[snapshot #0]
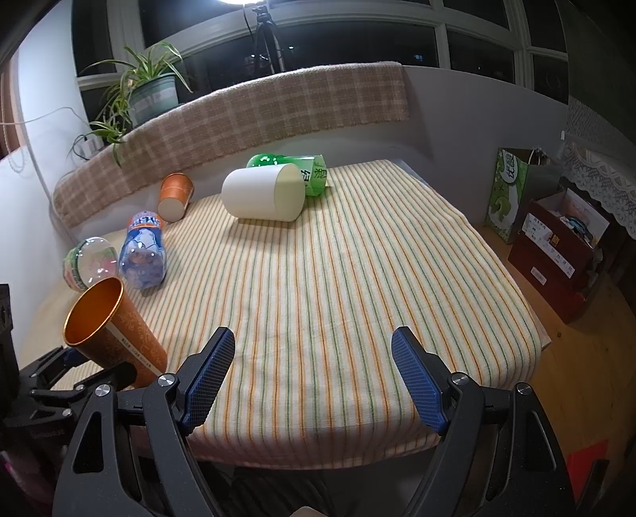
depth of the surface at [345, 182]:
375 mm.
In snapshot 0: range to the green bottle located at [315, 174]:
328 mm.
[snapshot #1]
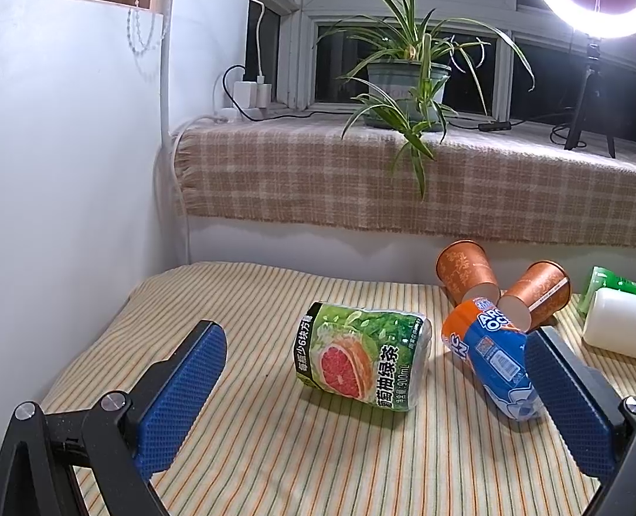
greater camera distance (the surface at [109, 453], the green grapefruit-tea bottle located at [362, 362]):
The green grapefruit-tea bottle located at [362, 362].
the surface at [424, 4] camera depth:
946 mm.
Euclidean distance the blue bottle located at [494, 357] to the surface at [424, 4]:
1162 mm.
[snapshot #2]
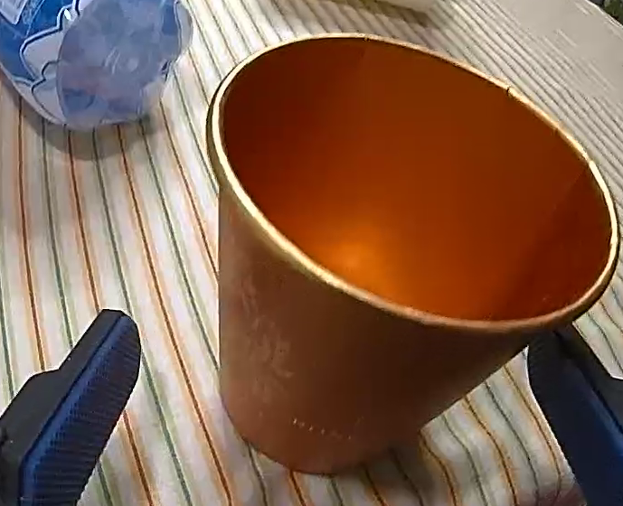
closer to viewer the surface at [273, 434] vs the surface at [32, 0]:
The surface at [273, 434].
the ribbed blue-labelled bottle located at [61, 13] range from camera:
141 mm.
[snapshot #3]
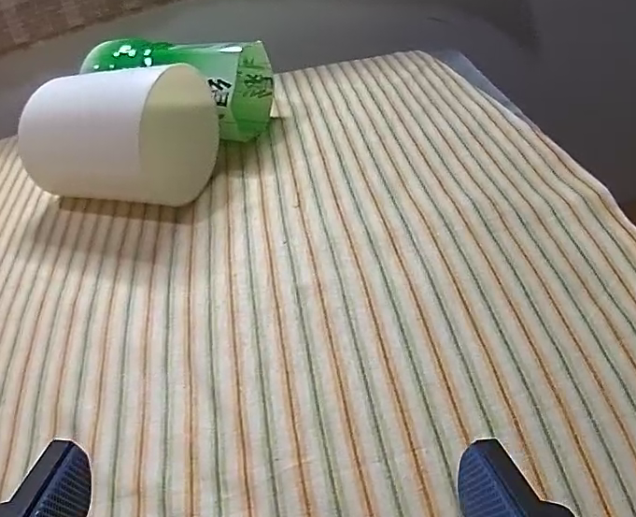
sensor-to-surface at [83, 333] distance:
234 mm.
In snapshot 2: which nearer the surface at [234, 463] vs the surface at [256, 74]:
The surface at [256, 74].
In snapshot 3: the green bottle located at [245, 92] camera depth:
323 mm.
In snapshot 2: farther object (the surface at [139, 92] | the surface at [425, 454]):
The surface at [139, 92].
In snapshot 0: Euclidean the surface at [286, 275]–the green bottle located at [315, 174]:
164 mm.
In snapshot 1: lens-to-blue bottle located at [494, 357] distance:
272 mm.
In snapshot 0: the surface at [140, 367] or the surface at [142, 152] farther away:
The surface at [142, 152].
